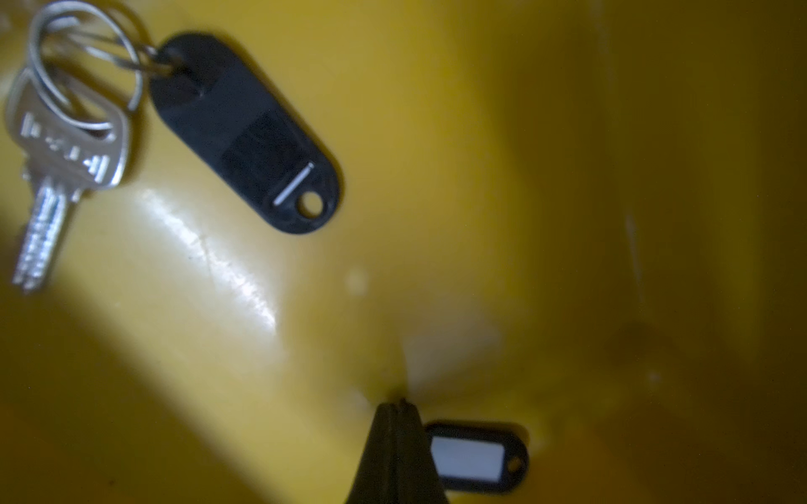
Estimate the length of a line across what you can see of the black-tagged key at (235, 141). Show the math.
Actual size ≈ 2.2 cm
Edges: (211, 167), (277, 100)
Size in pixels = sqrt((277 - 211)^2 + (167 - 100)^2) = 94 px
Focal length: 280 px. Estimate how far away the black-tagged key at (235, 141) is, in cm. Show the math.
Depth = focal length * actual size / size in pixels = 280 * 2.2 / 94 = 6.6 cm
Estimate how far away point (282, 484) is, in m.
0.10
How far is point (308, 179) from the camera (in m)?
0.07
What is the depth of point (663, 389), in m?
0.11
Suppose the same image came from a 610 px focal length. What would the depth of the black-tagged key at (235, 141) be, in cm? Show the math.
Depth = focal length * actual size / size in pixels = 610 * 2.2 / 94 = 14.3 cm
